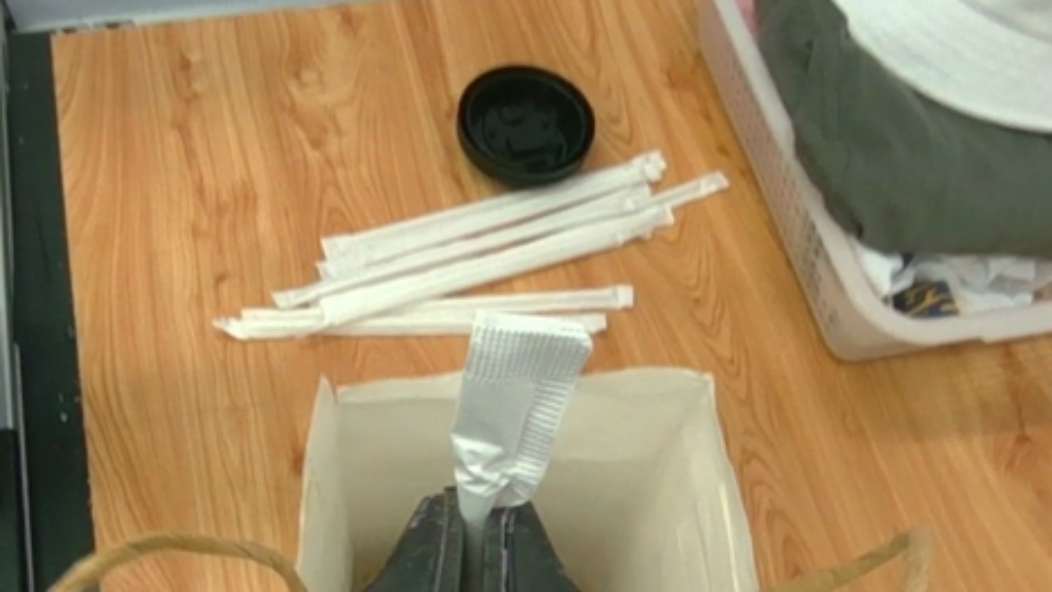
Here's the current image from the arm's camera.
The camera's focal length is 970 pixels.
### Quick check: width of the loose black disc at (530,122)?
Probably around 9.1 centimeters.

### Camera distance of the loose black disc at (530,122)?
Close to 65.3 centimeters.

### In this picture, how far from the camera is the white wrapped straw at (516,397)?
Looks like 12.9 centimeters.

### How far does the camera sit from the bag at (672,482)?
Looks like 32.2 centimeters.

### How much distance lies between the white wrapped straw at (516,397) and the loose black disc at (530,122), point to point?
55.8 centimeters or so.

